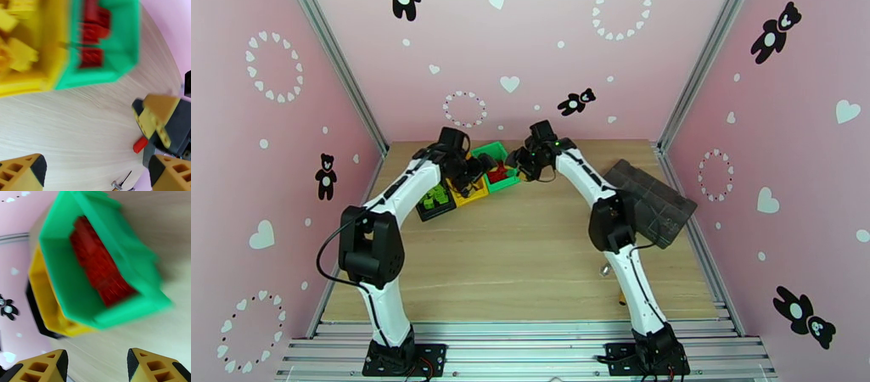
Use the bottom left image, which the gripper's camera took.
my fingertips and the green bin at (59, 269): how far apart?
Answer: Distance is 5.4 in.
